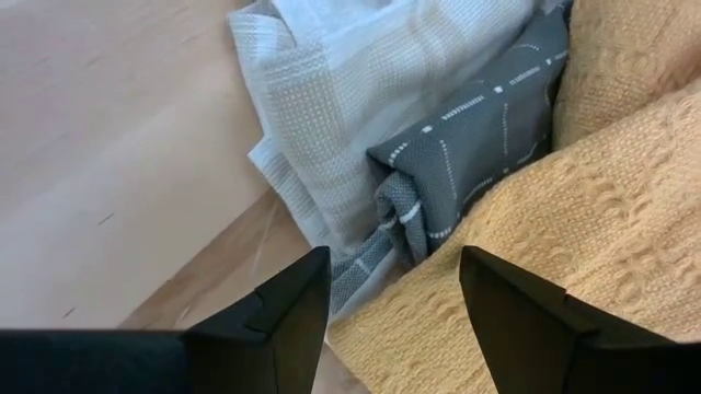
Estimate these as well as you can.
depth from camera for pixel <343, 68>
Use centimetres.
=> 11.6
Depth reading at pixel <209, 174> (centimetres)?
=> 12.7
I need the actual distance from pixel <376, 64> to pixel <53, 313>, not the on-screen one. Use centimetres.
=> 12.9
